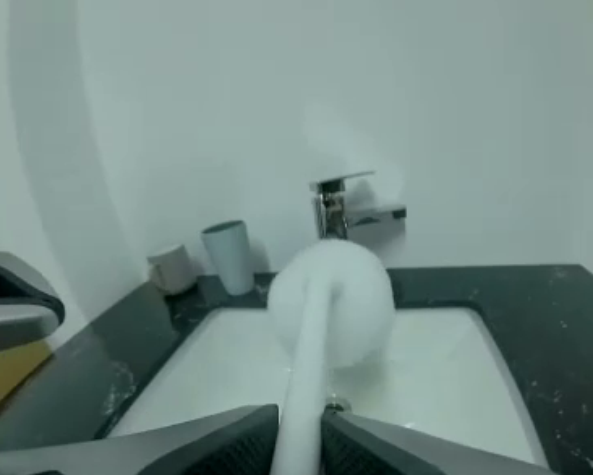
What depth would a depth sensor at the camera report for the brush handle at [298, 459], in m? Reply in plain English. The camera is 0.078 meters from the brush handle at [298, 459].
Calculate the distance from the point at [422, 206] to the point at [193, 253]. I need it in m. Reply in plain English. The distance is about 0.509 meters.
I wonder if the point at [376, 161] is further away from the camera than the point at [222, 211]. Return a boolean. false
